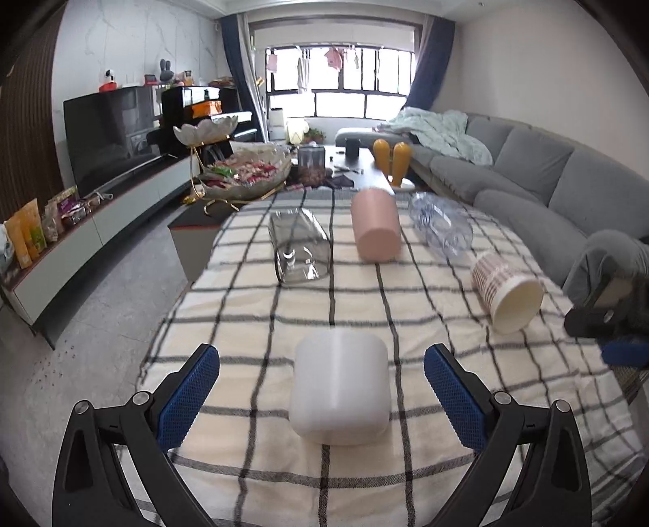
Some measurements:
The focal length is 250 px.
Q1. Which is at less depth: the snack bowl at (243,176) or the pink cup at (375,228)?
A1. The pink cup.

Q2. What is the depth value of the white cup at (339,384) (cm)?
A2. ~13.4 cm.

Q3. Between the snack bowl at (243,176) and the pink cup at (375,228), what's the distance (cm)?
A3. ~51.8 cm.

